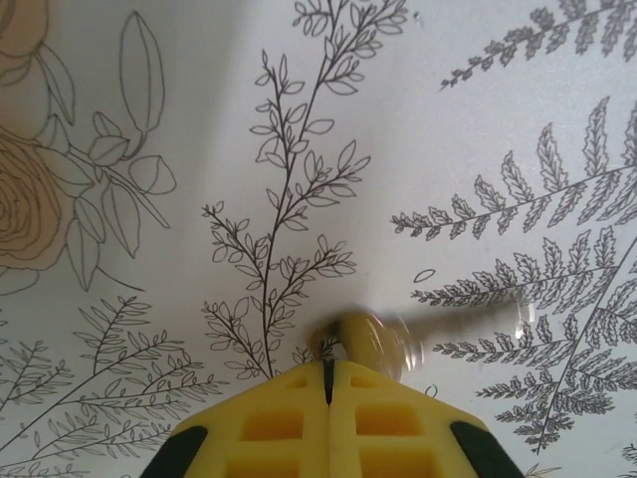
> Is the spot at pixel (x=538, y=412) less than 7 centimetres away from where the picture was taken? (Y/N)
N
> What's the length of the vector from the spot at pixel (x=98, y=346) to the spot at pixel (x=28, y=101) in cm? Leave out the unit.
6.3
> How much more distant from the viewpoint is the spot at pixel (x=98, y=346) than the spot at pixel (x=115, y=128) in cm? Leave out the unit.
2.8
> I'd like the distance from the camera to the spot at pixel (x=77, y=417). In cm, please. Leave out the unit.
11.9
